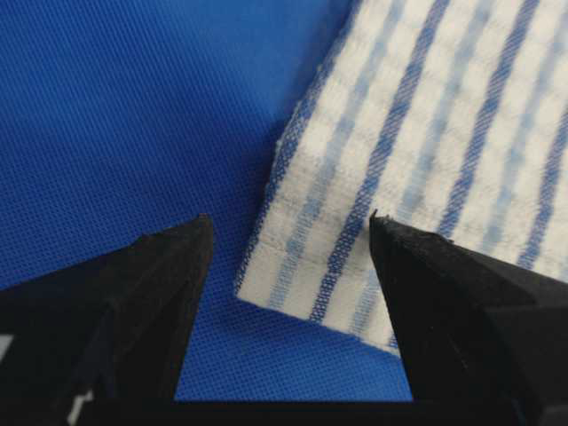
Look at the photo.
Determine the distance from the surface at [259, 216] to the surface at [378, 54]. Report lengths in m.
about 0.062 meters

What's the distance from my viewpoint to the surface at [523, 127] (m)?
about 0.179 meters

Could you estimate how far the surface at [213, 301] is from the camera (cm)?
about 17.0 centimeters

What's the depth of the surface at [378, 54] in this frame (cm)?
about 17.5 centimeters

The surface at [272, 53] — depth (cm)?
about 17.3 centimeters

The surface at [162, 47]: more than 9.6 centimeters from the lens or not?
yes

